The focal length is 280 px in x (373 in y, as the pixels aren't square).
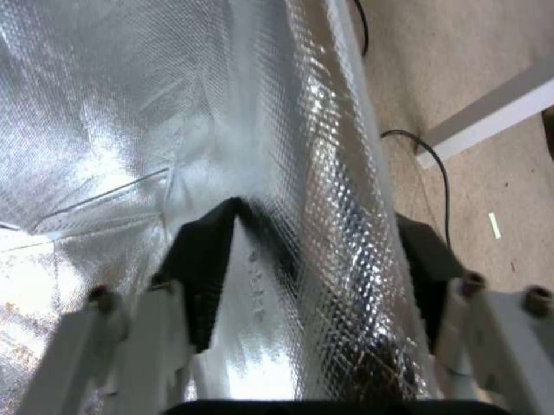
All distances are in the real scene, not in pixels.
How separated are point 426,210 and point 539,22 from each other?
1.044 metres

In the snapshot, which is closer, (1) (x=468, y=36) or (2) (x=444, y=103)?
(2) (x=444, y=103)

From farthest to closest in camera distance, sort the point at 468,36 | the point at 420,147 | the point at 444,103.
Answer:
the point at 468,36 → the point at 444,103 → the point at 420,147

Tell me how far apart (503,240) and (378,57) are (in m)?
0.397

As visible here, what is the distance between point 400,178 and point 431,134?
10.2 cm

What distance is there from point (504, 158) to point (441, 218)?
30.8cm

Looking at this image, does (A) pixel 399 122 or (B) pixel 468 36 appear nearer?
(A) pixel 399 122

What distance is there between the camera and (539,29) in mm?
1039

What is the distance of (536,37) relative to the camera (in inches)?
39.47

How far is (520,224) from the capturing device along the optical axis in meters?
0.638

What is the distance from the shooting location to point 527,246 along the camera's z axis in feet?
2.061

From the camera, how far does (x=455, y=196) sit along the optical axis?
1.807 feet

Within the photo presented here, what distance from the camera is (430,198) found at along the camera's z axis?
1.703 feet

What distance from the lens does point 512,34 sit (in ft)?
2.973

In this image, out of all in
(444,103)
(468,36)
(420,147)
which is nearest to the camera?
(420,147)

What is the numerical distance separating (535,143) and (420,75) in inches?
17.45

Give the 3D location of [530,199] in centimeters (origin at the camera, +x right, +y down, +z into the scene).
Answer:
(62.5, -1.5, 68.6)

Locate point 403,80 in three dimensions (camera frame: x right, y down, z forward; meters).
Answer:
(0.262, -0.199, 0.580)

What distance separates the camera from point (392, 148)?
51.2cm

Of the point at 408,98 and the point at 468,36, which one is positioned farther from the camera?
the point at 468,36

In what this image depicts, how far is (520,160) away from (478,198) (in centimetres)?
25.4

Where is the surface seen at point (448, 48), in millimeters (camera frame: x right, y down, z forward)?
(426, -300, 695)

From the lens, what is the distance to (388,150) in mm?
507
